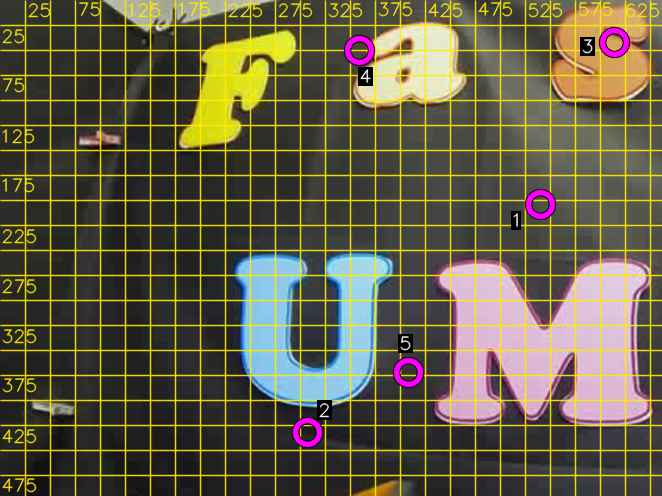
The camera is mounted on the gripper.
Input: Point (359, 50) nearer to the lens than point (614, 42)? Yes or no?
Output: No.
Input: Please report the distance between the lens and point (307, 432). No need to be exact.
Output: ~92 centimetres.
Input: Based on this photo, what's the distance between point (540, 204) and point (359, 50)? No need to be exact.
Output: ~58 centimetres.
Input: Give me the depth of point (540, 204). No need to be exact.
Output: ~84 centimetres.
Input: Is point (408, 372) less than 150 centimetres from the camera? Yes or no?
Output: Yes.
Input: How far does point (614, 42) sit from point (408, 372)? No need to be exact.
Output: ~80 centimetres.
